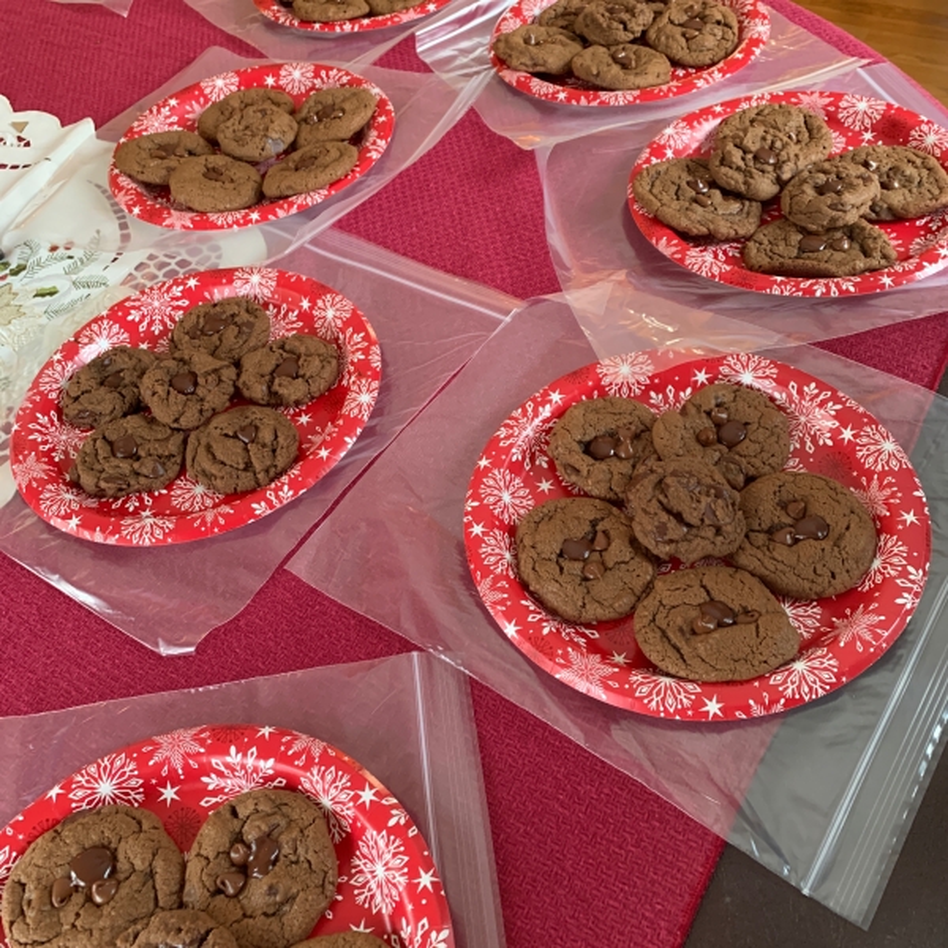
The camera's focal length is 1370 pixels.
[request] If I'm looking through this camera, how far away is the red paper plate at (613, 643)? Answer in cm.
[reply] about 63.4 centimeters
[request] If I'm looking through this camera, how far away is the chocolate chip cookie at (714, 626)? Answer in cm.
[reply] about 60.9 centimeters
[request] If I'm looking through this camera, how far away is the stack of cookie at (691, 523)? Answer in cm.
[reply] about 63.0 centimeters
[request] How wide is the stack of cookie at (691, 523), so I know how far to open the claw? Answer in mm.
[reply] about 157 millimeters
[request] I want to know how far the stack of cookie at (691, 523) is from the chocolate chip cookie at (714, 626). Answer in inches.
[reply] about 2.0 inches
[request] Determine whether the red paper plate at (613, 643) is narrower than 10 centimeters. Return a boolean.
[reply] false
